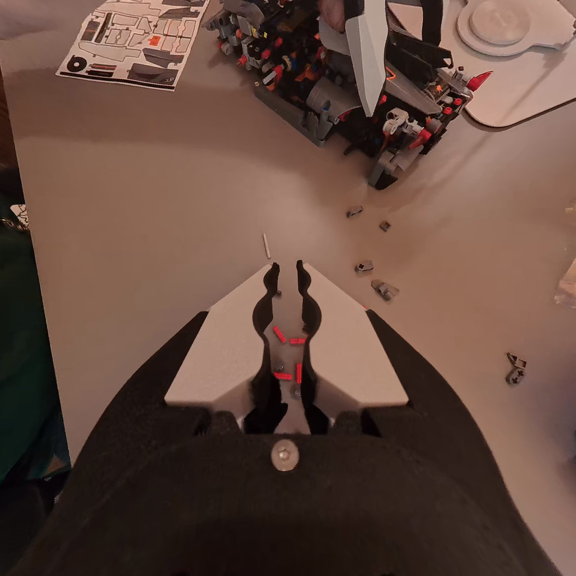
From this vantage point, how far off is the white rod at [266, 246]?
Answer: Around 227 mm.
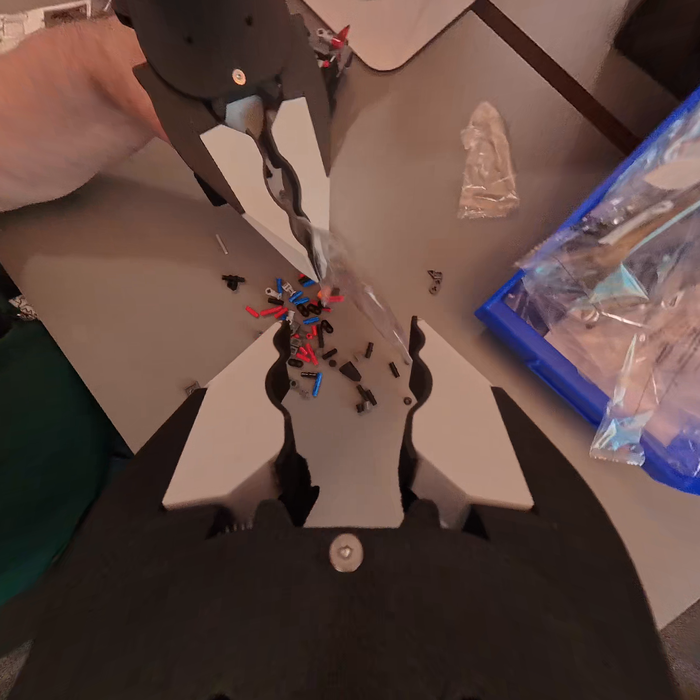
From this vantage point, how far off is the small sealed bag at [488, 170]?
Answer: Around 300 mm.
